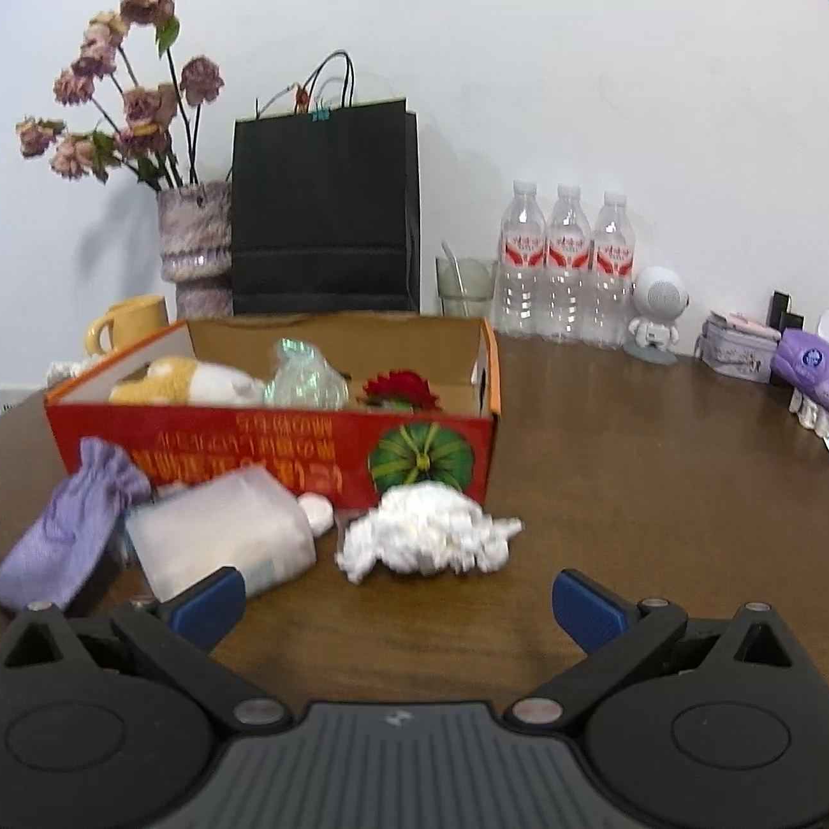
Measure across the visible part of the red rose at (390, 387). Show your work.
True span ≈ 5.0 cm
Edge pixels: (365, 386), (430, 391)
Apparent span = √((430 - 365)² + (391 - 386)²) = 65 px
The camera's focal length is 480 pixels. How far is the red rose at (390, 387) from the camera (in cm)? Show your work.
Depth = focal length × true span / apparent span = 480 × 5.0 / 65 = 36.9 cm
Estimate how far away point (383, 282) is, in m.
0.58
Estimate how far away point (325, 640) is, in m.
0.21
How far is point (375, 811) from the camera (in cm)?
3.9
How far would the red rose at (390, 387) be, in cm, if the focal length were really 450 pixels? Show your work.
Depth = focal length × true span / apparent span = 450 × 5.0 / 65 = 34.6 cm
